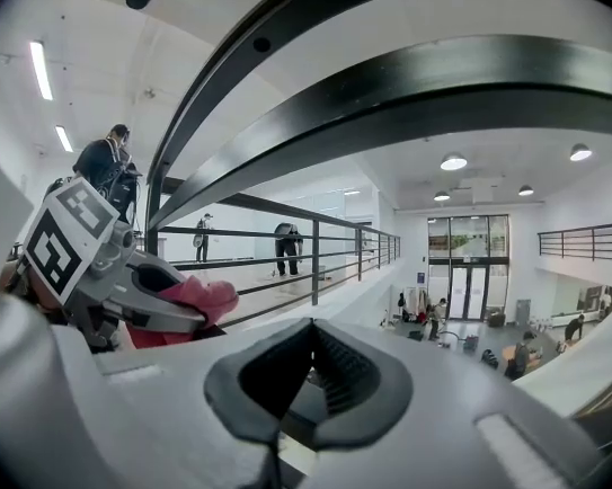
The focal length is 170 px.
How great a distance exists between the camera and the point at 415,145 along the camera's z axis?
2.88 metres

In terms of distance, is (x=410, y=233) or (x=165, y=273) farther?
(x=410, y=233)

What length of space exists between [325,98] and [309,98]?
14 millimetres

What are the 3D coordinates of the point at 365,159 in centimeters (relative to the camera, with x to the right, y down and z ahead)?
(99.1, -141.8, 255.5)

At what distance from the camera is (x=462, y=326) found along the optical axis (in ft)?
15.41

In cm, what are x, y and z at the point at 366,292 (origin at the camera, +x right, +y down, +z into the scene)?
(75.5, 60.4, 202.3)

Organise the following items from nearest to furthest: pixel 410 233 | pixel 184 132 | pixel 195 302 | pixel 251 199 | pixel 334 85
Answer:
1. pixel 334 85
2. pixel 195 302
3. pixel 184 132
4. pixel 251 199
5. pixel 410 233

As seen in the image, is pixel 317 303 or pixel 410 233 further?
pixel 410 233

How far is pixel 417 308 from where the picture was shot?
18.547ft

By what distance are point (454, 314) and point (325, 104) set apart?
830.4 cm

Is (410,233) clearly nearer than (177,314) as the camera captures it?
No

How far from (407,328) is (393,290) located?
1600 mm

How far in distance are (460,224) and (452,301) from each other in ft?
9.94

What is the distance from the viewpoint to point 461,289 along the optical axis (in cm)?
509.9

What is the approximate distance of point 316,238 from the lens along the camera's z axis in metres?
1.57

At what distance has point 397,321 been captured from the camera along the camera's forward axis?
602.5cm

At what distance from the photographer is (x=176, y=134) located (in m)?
0.27

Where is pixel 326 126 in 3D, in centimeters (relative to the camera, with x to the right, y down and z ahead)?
(1.5, -9.0, 11.3)

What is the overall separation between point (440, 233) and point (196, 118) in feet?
25.05

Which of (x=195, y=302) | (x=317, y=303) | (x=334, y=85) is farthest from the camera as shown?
(x=317, y=303)

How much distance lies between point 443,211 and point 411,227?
4.469 feet

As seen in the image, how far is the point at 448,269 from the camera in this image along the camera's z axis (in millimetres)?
5423

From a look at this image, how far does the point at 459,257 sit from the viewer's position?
5183mm
